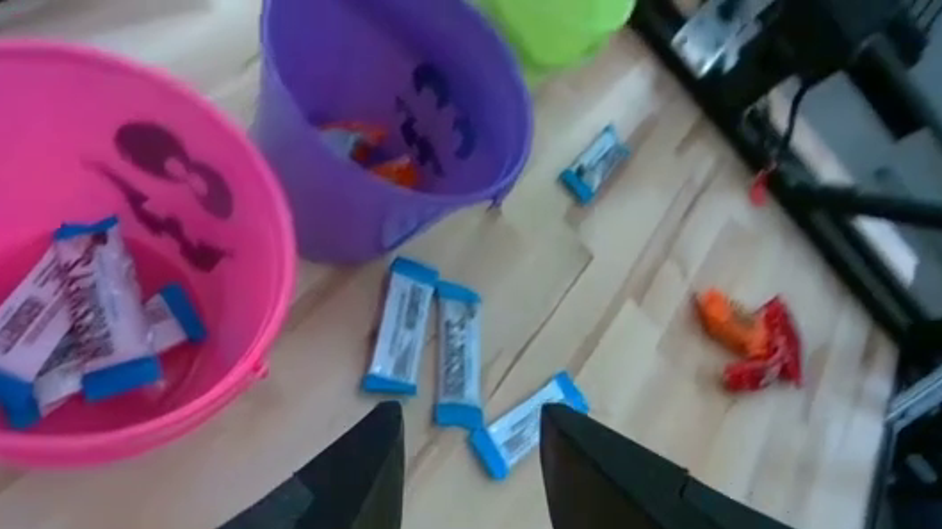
Question: Is it the pink bucket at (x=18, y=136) or the purple basket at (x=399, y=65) that's closer to the gripper fingers?
Answer: The pink bucket.

